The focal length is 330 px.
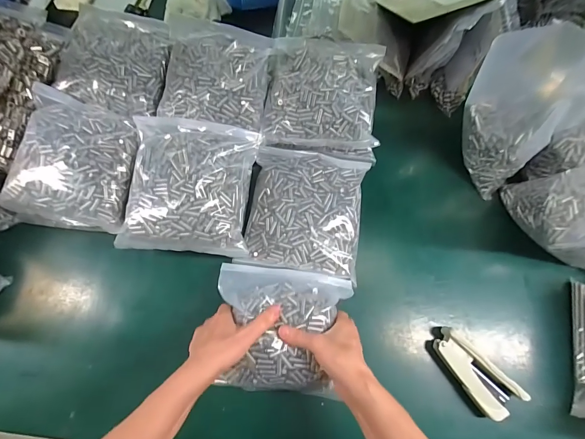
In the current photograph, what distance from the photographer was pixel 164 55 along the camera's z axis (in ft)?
1.720

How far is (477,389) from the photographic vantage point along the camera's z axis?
44.7cm

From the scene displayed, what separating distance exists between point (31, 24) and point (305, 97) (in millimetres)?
421

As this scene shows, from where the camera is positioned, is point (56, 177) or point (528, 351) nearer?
point (56, 177)

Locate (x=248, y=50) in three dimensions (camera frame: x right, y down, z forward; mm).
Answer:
(-71, -266, 516)

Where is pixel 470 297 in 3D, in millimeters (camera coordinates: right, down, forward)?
(271, 118, 511)

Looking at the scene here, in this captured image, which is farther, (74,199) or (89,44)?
(89,44)

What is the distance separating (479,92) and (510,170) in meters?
0.133

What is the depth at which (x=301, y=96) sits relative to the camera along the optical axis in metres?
0.493

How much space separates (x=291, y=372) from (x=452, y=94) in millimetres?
528

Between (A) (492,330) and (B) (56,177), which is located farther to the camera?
(A) (492,330)

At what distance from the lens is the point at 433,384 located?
47.9 centimetres

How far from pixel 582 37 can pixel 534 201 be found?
0.212 meters

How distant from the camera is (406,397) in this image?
0.481 metres

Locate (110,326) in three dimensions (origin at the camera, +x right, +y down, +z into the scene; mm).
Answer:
(-270, 158, 479)

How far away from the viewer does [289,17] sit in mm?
572

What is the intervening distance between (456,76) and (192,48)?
1.445ft

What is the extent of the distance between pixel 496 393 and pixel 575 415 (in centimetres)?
11.3

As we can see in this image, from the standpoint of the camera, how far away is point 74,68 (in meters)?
0.490

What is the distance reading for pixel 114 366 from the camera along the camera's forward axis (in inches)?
18.02

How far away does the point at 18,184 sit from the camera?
443 millimetres
